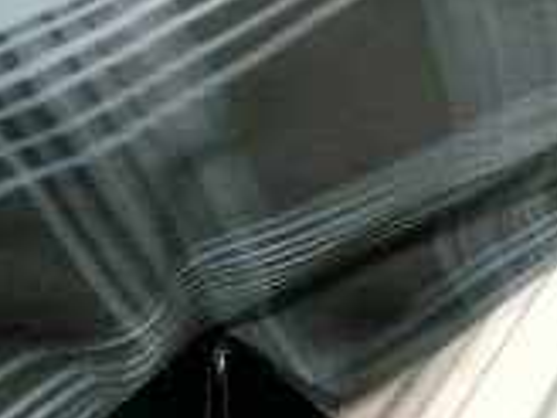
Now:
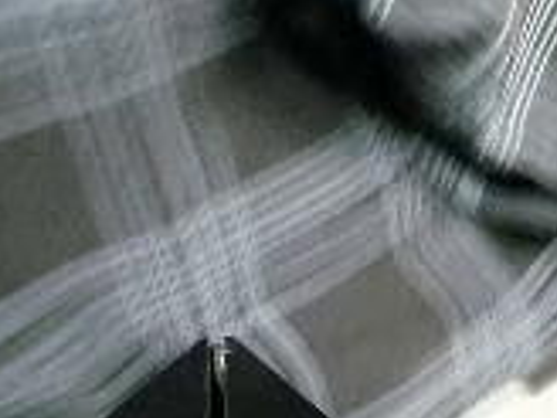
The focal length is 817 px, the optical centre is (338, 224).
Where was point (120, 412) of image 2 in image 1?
on the gripper
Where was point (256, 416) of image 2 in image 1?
on the gripper
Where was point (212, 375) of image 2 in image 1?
on the gripper
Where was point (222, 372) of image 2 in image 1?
on the gripper
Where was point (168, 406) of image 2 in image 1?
on the gripper
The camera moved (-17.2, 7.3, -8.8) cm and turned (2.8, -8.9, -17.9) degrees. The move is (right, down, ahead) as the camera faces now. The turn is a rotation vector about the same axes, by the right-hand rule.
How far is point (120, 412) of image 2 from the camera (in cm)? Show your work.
In image 1: it moves with the camera, so can't triangulate
Estimated depth ~ 12.2 cm
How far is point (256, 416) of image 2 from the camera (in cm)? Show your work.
In image 1: it moves with the camera, so can't triangulate
Estimated depth ~ 12.2 cm
